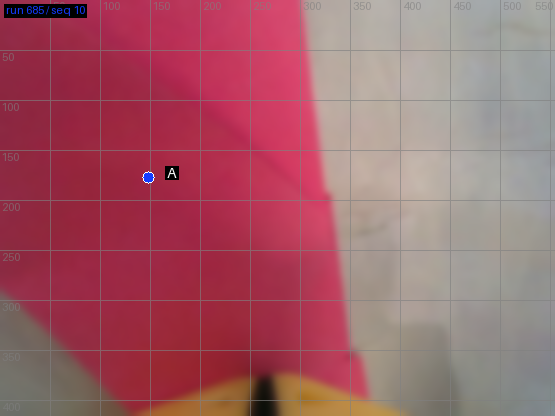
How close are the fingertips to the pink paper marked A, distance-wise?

Roughly 5.0 centimeters

